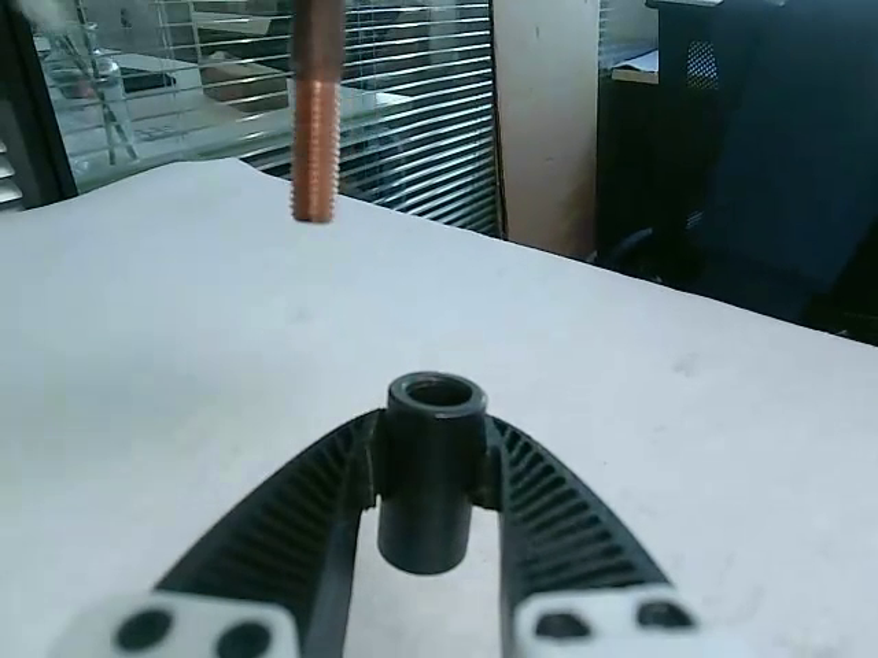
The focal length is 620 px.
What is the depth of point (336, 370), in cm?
36.2
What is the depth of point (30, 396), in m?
0.339
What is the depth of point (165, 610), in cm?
7.3
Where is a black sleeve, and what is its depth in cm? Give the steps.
Location: (432, 473)
Edges: (436, 373), (436, 573)
Span in pixels = 573 - 373 = 200 px
Real span ≈ 4.2 cm
Depth = focal length × real span / span in pixels = 620 × 4.2 / 200 = 13.0 cm
